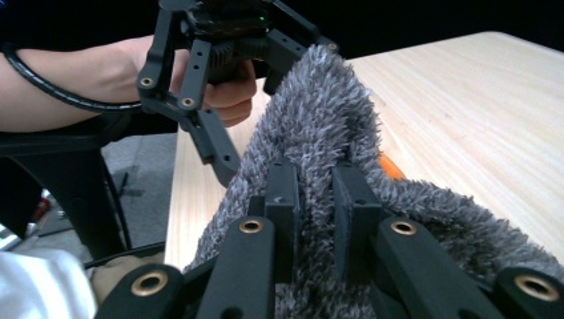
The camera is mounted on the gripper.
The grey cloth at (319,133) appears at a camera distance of 9.4 cm.
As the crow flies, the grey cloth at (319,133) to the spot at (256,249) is 4.7 cm.
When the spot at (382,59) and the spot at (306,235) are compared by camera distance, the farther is the spot at (382,59).
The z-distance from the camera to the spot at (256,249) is 6.0 cm.
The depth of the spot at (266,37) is 18.1 cm.
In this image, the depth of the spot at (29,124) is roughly 32.9 cm.
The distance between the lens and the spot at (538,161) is 28.4 cm.
